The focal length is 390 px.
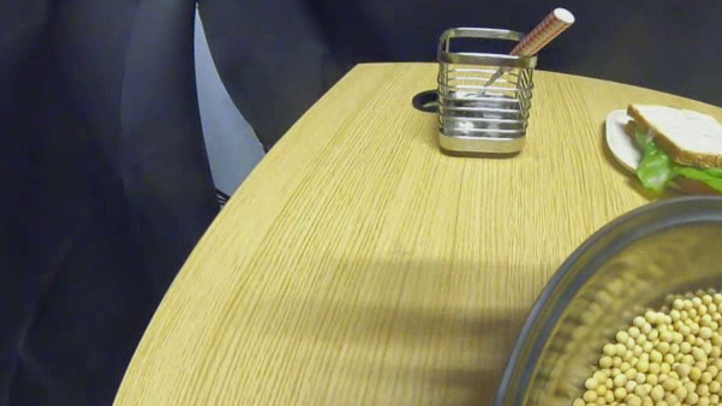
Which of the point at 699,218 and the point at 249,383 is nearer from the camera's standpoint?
the point at 699,218

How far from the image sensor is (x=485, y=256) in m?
0.22

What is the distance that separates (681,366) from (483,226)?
157 millimetres

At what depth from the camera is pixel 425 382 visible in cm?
16.0

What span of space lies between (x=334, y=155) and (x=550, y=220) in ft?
0.64

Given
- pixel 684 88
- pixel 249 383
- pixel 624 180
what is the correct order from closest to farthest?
pixel 249 383 → pixel 624 180 → pixel 684 88

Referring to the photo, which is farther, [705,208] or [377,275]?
[377,275]

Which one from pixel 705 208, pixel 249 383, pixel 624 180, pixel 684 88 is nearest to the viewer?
pixel 705 208

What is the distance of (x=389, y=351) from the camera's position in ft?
0.58

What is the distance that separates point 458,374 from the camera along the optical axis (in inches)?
6.34

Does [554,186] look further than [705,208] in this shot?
Yes

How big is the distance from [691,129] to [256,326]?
0.38 metres

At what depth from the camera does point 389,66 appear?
0.54 meters

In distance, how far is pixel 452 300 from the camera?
7.77 inches

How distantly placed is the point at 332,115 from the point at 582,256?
34.3 centimetres

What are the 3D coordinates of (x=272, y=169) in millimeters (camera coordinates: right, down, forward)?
(-81, -35, 341)

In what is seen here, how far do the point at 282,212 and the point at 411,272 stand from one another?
0.387 feet

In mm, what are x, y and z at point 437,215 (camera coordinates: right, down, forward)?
(52, 9, 257)

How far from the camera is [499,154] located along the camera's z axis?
311mm

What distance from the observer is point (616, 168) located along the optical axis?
0.28 meters

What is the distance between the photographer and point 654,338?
0.456 feet

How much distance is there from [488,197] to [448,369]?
0.15 meters

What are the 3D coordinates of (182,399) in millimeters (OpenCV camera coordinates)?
(-106, 112, 169)
